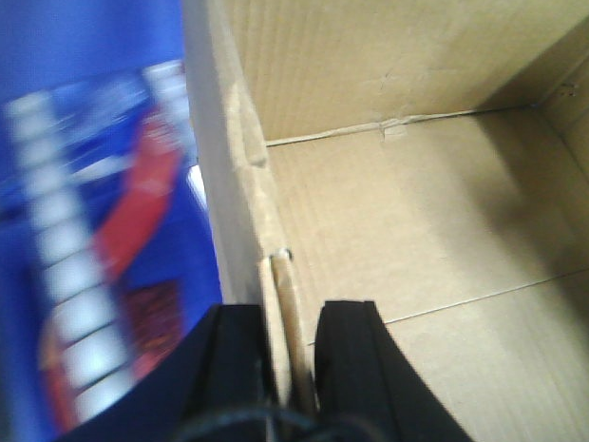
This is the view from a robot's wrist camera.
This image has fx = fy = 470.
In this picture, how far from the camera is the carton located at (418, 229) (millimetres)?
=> Close to 338 millimeters.
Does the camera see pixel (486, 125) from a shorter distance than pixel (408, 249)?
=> No.
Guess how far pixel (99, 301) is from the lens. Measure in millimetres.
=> Approximately 376 millimeters.
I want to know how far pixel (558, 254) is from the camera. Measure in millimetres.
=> The camera is 349 millimeters from pixel (558, 254).
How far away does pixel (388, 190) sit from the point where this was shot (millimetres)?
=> Approximately 347 millimeters.
